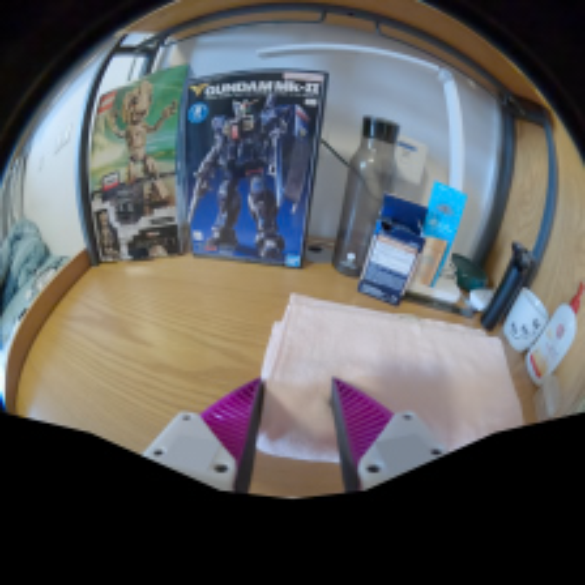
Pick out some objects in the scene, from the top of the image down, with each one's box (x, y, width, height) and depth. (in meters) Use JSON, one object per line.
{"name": "Gundam model kit box", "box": [183, 71, 143, 195], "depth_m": 0.242}
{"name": "gray water bottle", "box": [332, 118, 68, 159], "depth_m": 0.273}
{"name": "light blue box", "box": [423, 183, 44, 104], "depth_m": 0.267}
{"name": "dark blue box", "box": [358, 193, 70, 113], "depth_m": 0.271}

